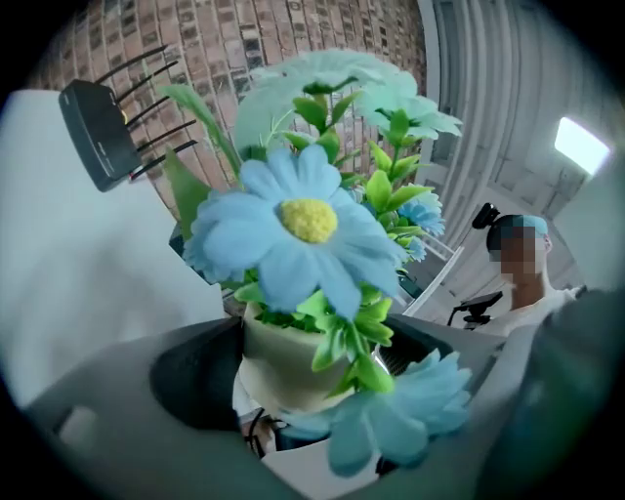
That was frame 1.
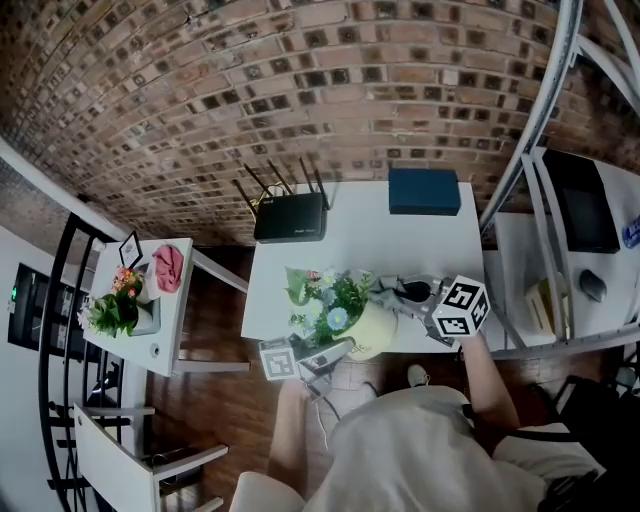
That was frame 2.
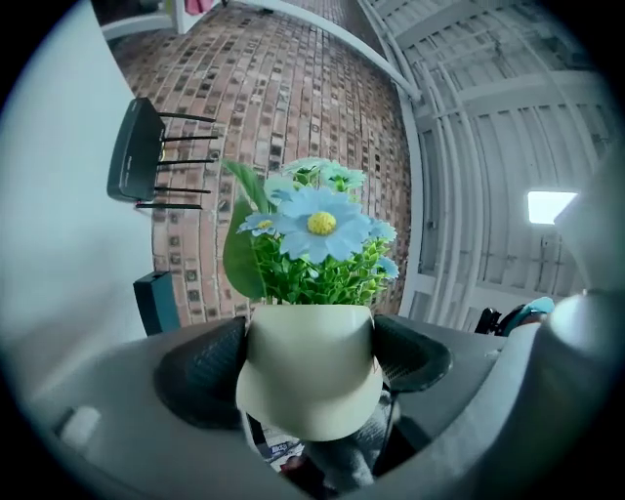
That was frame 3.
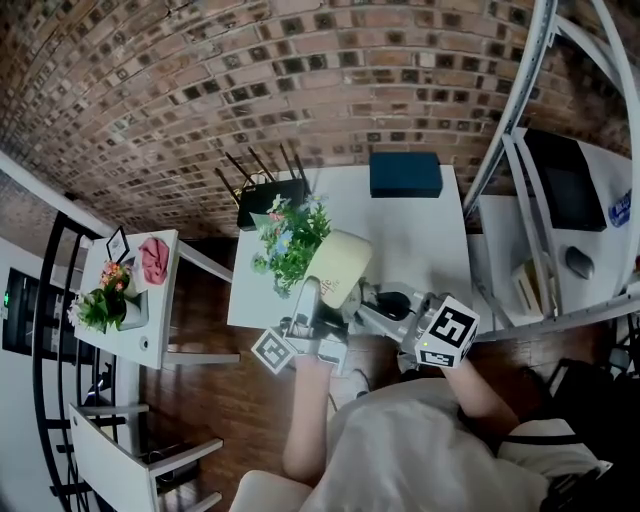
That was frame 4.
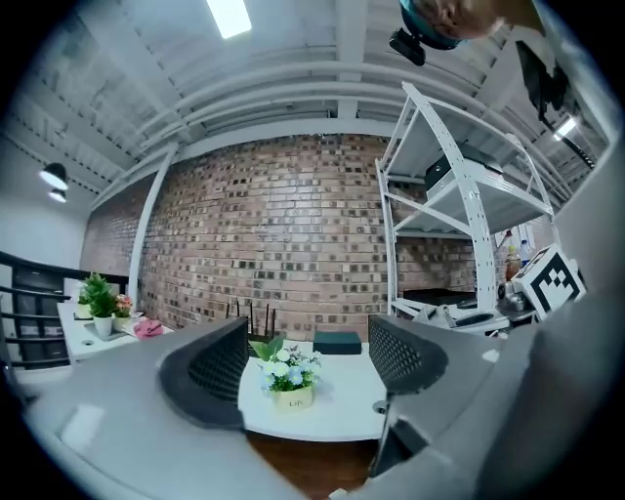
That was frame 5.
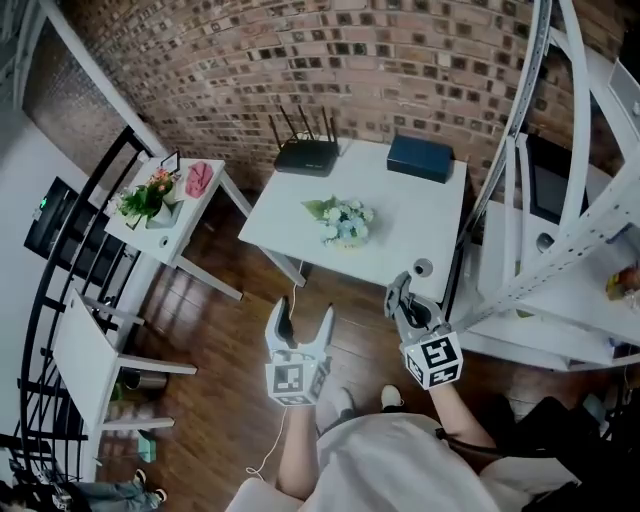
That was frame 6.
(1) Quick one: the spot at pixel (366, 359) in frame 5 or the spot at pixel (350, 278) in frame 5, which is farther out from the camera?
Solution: the spot at pixel (350, 278) in frame 5
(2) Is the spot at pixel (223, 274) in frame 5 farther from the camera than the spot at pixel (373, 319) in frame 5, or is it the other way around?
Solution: the spot at pixel (223, 274) in frame 5
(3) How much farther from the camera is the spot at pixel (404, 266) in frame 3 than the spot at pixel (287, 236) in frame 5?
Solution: 0.205 m
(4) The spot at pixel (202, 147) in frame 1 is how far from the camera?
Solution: 0.354 m
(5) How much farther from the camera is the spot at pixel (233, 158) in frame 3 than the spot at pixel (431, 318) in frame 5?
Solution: 0.325 m
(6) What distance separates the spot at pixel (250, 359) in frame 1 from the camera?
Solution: 0.066 m
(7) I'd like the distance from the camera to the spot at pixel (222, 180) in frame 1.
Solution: 0.451 m
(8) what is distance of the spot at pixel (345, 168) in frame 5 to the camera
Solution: 1.020 m
